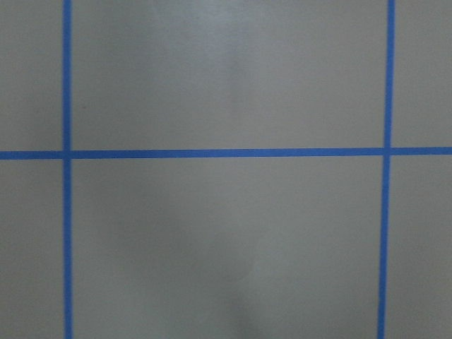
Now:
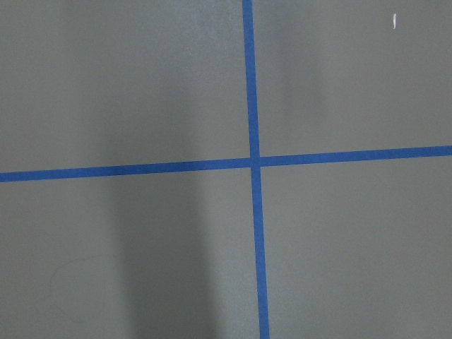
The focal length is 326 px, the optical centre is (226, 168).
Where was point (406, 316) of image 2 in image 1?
out of view
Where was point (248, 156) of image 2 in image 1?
[382, 146]
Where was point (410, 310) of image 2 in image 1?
out of view
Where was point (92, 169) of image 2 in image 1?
[255, 150]
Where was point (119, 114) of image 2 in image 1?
[281, 106]
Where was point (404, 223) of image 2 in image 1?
out of view
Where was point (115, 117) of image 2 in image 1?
[278, 108]
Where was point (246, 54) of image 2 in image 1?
[387, 64]
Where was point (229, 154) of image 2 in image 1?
[367, 144]
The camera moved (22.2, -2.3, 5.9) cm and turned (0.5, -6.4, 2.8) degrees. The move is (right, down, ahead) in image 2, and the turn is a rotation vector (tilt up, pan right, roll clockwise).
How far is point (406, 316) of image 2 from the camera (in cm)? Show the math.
In image 1: out of view, so can't triangulate
Estimated depth ≈ 33.3 cm
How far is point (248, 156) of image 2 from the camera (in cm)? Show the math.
In image 1: (382, 146)
Lens distortion: small
With the camera's turn undone = (382, 146) rotated by (-0.5, 6.4, -2.8) degrees = (428, 139)
Disparity in x = 428 - 248 = 180 px
Pixels from centre = 428 - 226 = 202 px
Depth = (focal length × move right - pixels from centre × move ahead) / disparity = (326 × 22.2 - 202 × 5.9) / 180 = (7237.2 - 1191.8) / 180 = 6045.4 / 180 = 33.6 cm
